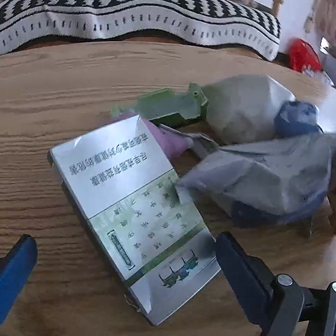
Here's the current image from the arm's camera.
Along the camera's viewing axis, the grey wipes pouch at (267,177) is 4.3 inches out.
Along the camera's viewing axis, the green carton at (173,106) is 6.8 inches out.
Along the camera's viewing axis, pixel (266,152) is 4.6 inches out.
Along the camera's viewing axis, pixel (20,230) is 4.6 inches out.
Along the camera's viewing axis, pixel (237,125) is 6.3 inches out.
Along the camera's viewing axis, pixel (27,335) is 3.1 inches out.
